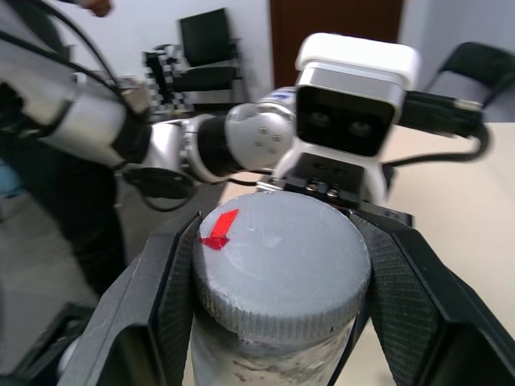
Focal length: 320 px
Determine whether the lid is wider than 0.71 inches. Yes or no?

Yes

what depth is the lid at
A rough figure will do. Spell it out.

Three inches

